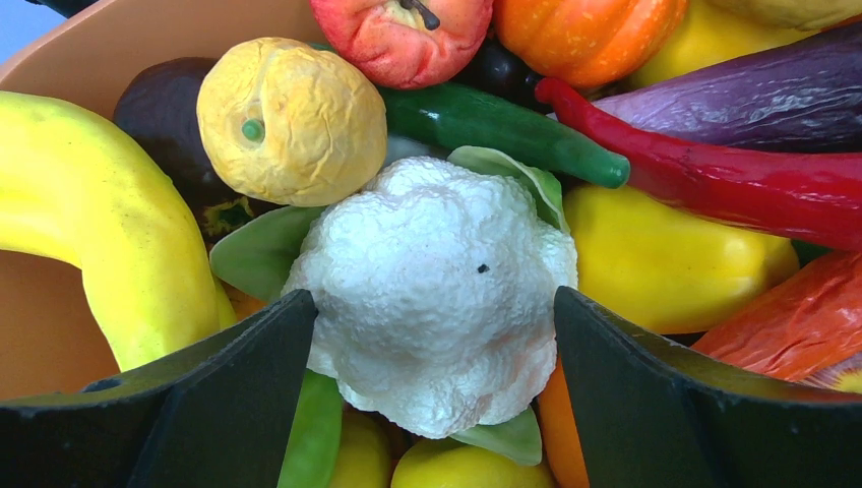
Can you confirm the wrinkled yellow lemon lies to the right of the end effector? Answer: No
Can you confirm the dark green cucumber lies to the right of the end effector? Answer: Yes
Can you confirm the glossy red chilli lies to the right of the end effector? Answer: Yes
Can you confirm the yellow banana lies to the right of the end effector? Answer: No
Can you confirm the streaky purple aubergine lies to the right of the end effector? Answer: Yes
how much left or right till im lined up with the red apple Answer: 10 millimeters to the left
Compute the distance along the gripper's forward axis from the finger tips to the wrinkled yellow lemon. Answer: About 32 millimeters
Along the gripper's pointing direction, would the red apple lie beyond a 30 millimeters advance? Answer: Yes
